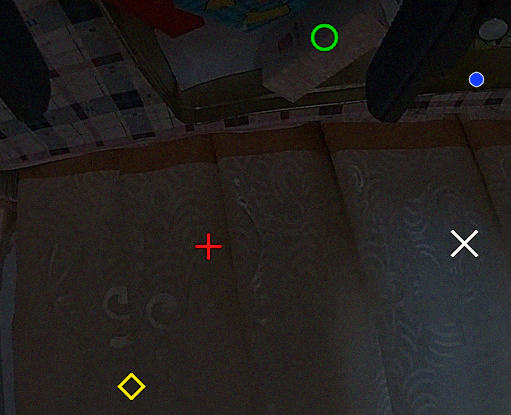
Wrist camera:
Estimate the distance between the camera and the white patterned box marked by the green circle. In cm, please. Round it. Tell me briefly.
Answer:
The depth is 21 centimeters.
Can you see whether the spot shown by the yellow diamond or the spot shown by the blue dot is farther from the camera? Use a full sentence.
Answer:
The spot shown by the yellow diamond is the more distant one.
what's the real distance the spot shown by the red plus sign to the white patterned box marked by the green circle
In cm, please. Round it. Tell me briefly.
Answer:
~20 centimeters
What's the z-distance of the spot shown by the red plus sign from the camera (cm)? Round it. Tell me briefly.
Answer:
The depth is 35 centimeters.
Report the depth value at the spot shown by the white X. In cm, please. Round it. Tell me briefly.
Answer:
Its depth is about 35 centimeters.
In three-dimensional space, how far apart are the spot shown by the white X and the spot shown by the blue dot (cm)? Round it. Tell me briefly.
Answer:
Close to 15 centimeters.
